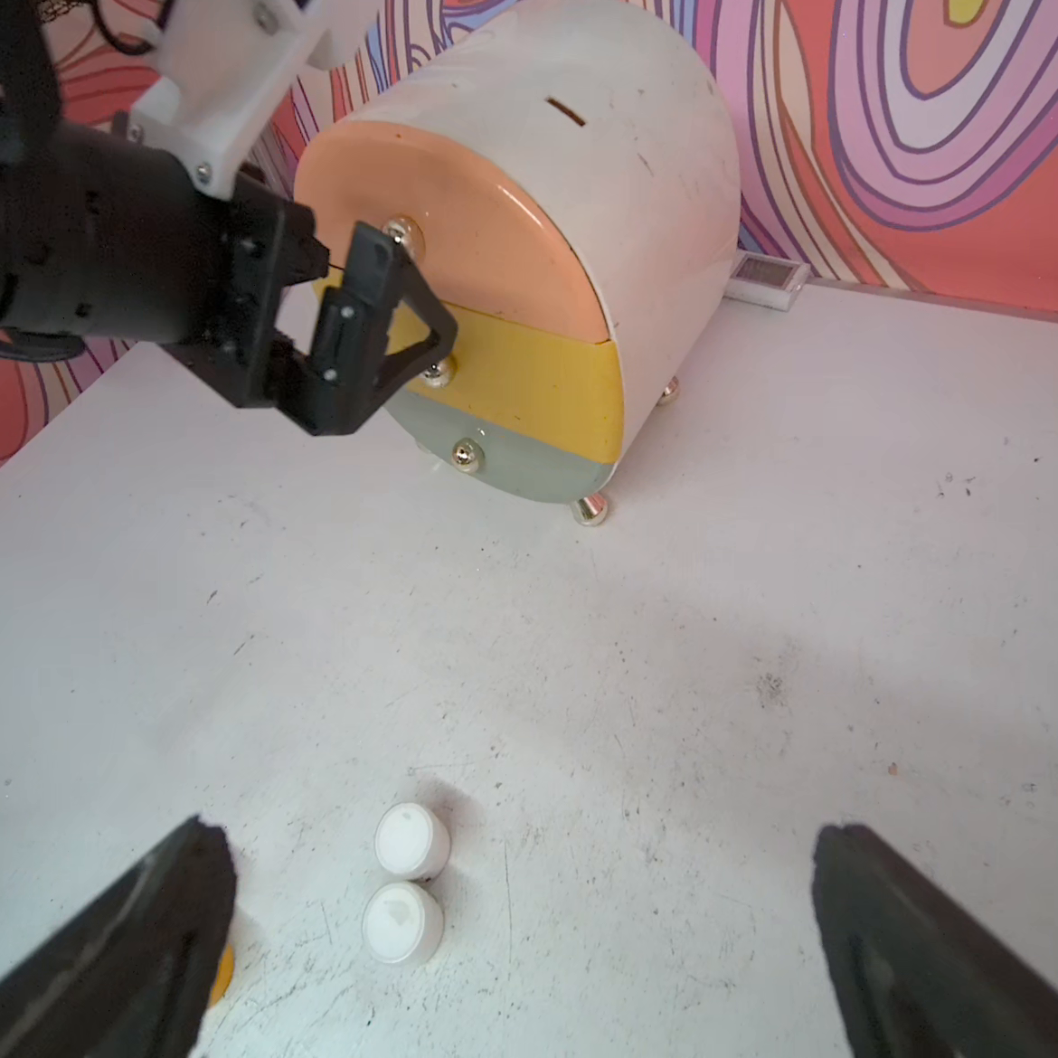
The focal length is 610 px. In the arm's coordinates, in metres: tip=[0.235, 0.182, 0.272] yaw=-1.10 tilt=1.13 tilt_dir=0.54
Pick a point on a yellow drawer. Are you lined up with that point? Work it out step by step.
Yellow drawer: at (539, 386)
Where the gripper would land if lowered vertically: (609, 972)
Error right in the picture: about -0.017 m
Error up in the picture: about 0.247 m
Picture right, in the arm's axes = (cos(yaw), sin(yaw)) = (cos(-1.10), sin(-1.10)) = (0.454, -0.891)
Picture up, in the arm's axes = (-sin(yaw), cos(yaw)) = (0.891, 0.454)
Move = error right * picture right + error up * picture up = -0.017 * (0.454, -0.891) + 0.247 * (0.891, 0.454) = (0.212, 0.127) m
Target = tip + move = (0.235, 0.182) + (0.212, 0.127) = (0.447, 0.309) m
Length of the move = sqrt(0.212^2 + 0.127^2) = 0.247 m
Lined up (within 0.02 m)? 0.247 >= 0.02, so no
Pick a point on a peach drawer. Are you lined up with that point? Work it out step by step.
Peach drawer: at (446, 226)
Where the gripper would land if lowered vertically: (609, 972)
Error right in the picture: about -0.054 m
Error up in the picture: about 0.275 m
Picture right, in the arm's axes = (cos(yaw), sin(yaw)) = (cos(-1.10), sin(-1.10)) = (0.454, -0.891)
Picture up, in the arm's axes = (-sin(yaw), cos(yaw)) = (0.891, 0.454)
Move = error right * picture right + error up * picture up = -0.054 * (0.454, -0.891) + 0.275 * (0.891, 0.454) = (0.221, 0.173) m
Target = tip + move = (0.235, 0.182) + (0.221, 0.173) = (0.456, 0.355) m
Length of the move = sqrt(0.221^2 + 0.173^2) = 0.281 m
Lined up (within 0.02 m)? 0.281 >= 0.02, so no
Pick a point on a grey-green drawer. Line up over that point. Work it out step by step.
Grey-green drawer: at (530, 465)
Where the gripper would land if lowered vertically: (609, 972)
Error right in the picture: about -0.033 m
Error up in the picture: about 0.255 m
Picture right, in the arm's axes = (cos(yaw), sin(yaw)) = (cos(-1.10), sin(-1.10)) = (0.454, -0.891)
Picture up, in the arm's axes = (-sin(yaw), cos(yaw)) = (0.891, 0.454)
Move = error right * picture right + error up * picture up = -0.033 * (0.454, -0.891) + 0.255 * (0.891, 0.454) = (0.212, 0.145) m
Target = tip + move = (0.235, 0.182) + (0.212, 0.145) = (0.447, 0.327) m
Length of the move = sqrt(0.212^2 + 0.145^2) = 0.257 m
Already lined up (within 0.02 m)? 0.257 >= 0.02, so no
